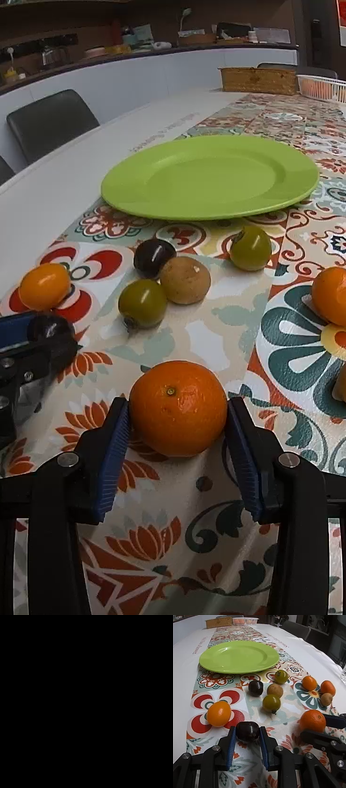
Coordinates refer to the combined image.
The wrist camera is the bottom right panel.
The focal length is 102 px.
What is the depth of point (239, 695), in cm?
17.8
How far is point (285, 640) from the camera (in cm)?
44.5
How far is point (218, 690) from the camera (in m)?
0.185
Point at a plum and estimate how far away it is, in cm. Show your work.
Position in the image: (247, 731)
Endpoints: (247, 721), (247, 742)
Span in the image = 742 - 721 = 21 px
True span: about 2.5 cm
Depth = focal length * true span / span in the image = 102 * 2.5 / 21 = 12.1 cm
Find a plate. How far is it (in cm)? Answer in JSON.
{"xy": [238, 656], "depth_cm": 26.5}
